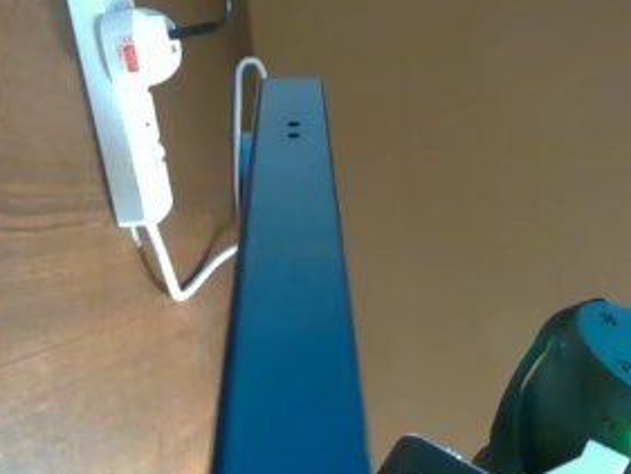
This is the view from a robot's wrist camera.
The range from the camera to the spot at x=205, y=19 is 77.1 cm.
The range from the camera to the spot at x=115, y=196 is 52.8 cm.
The range from the camera to the spot at x=425, y=266 is 91.9 cm.
The range from the camera to the spot at x=346, y=216 is 93.5 cm.
